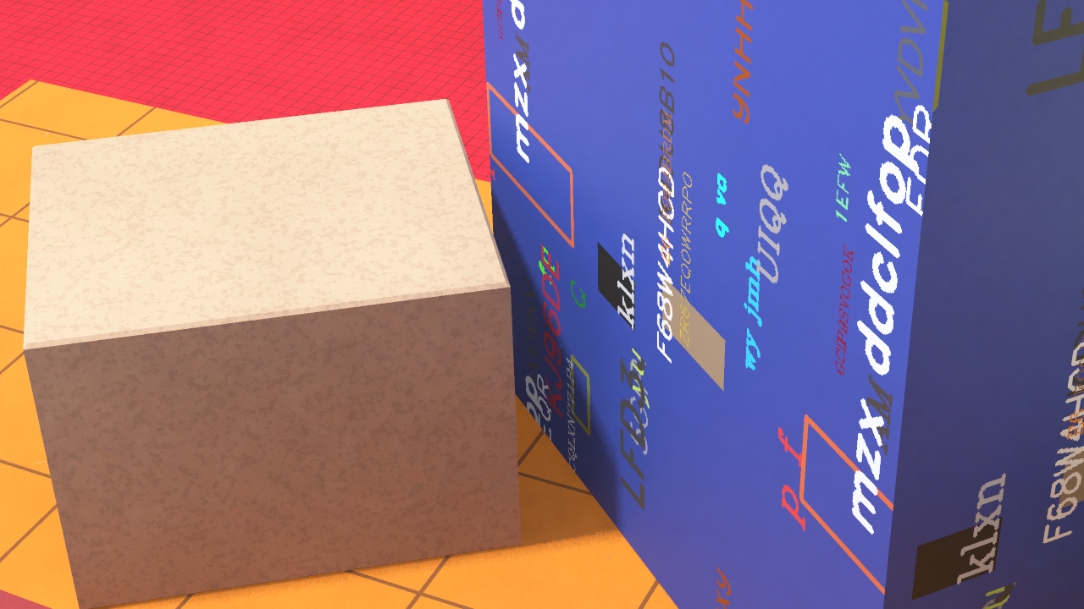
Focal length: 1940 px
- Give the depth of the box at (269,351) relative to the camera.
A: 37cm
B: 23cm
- A
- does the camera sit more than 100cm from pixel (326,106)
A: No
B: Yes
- B
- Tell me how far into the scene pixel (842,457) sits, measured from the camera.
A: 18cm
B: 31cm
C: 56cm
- B
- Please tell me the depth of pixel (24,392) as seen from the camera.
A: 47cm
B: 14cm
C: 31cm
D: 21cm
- A
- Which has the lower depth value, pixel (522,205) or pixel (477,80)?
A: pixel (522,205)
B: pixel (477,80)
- A
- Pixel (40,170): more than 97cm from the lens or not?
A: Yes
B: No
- B
